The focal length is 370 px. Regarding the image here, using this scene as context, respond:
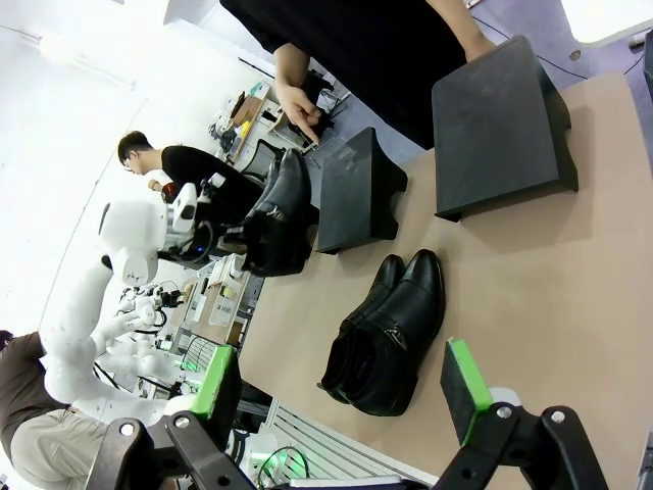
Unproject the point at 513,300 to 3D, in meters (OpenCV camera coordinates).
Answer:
(0.241, 0.062, 0.438)

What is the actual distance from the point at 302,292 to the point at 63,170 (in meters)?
4.984

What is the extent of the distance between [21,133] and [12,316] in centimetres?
255.5

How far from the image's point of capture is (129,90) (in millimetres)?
4835

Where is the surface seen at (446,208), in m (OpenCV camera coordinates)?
(0.177, -0.066, 0.533)

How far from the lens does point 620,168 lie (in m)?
0.350

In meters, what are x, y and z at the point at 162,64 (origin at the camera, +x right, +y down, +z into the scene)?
(-2.344, -2.669, 4.443)

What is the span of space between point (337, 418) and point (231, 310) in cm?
159.9

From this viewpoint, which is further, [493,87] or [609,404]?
[493,87]

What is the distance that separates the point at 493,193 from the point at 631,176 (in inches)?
7.54

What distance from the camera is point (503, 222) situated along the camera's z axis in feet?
1.652

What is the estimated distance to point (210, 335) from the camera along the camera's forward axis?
2.240 meters

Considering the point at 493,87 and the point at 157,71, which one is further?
the point at 157,71

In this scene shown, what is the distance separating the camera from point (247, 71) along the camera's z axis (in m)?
4.780

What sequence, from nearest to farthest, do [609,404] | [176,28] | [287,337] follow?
[609,404]
[287,337]
[176,28]

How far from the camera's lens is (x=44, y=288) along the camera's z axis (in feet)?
12.733

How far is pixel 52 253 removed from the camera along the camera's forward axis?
157.97 inches

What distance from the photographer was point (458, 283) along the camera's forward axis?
53.8 cm

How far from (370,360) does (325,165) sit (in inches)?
21.40

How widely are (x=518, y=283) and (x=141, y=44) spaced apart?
5.351m

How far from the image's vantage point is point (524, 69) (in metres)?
0.415

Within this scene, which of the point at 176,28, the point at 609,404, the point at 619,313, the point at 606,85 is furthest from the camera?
the point at 176,28

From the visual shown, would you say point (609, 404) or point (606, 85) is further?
point (606, 85)
